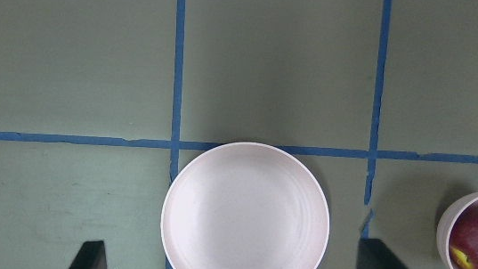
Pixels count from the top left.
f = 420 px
30 inches forward along the gripper axis — would that still leave it short of the apple at (463, 242)?
no

Exercise: find the lateral displacement from the fingertips to the apple at (463, 242). A rough figure will do. Reply in plain English.
11 inches right, roughly.

Would you say the bowl at (245, 216) is less than 18 inches from the gripper's fingertips?
yes

